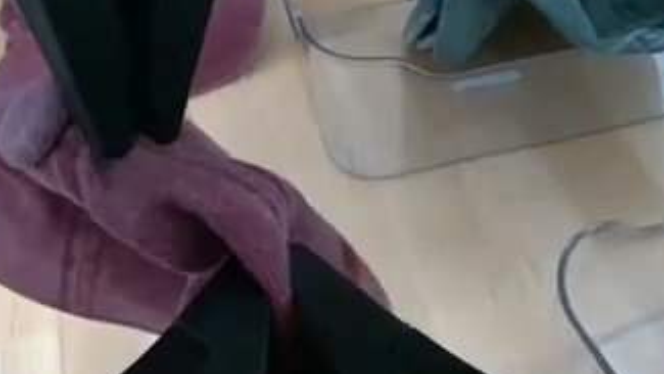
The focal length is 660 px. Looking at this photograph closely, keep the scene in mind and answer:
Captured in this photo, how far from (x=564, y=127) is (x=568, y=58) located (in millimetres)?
58

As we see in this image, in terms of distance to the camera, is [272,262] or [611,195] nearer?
[272,262]

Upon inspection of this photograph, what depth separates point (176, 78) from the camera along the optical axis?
0.091 m

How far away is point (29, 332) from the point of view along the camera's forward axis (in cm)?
33.9

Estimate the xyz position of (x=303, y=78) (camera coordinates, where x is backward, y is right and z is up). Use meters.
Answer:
(-0.442, -0.021, 0.072)

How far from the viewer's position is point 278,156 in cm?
40.4

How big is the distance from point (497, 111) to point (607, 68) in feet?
0.247

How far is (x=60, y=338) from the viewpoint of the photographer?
1.104 feet

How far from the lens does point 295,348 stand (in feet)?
0.280

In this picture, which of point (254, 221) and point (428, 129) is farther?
point (428, 129)

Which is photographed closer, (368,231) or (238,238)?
(238,238)

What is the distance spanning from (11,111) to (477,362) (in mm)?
267

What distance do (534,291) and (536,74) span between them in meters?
0.150

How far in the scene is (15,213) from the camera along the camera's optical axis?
11.9 cm

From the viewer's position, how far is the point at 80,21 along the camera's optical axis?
79 mm

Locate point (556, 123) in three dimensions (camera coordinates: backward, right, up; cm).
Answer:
(-41.1, 12.7, 3.7)

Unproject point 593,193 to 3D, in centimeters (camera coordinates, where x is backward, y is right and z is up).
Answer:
(-38.3, 13.6, -0.3)

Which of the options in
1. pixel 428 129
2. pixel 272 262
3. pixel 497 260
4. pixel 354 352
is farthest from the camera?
pixel 428 129

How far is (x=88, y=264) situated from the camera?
118mm

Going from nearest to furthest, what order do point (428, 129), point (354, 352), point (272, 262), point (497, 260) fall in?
point (354, 352), point (272, 262), point (497, 260), point (428, 129)

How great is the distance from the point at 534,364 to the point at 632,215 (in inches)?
4.03

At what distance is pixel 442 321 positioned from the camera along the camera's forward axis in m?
0.340
